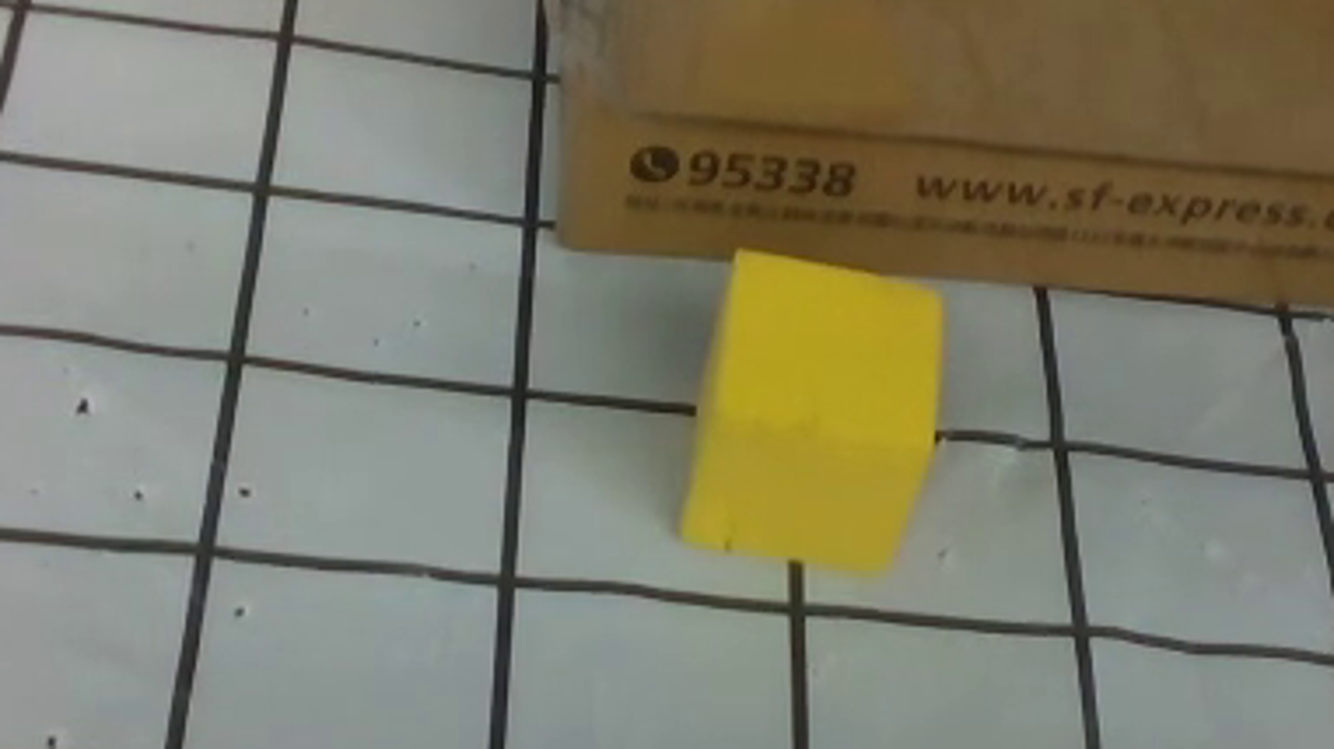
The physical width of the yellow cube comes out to 38mm.
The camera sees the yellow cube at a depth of 335mm.
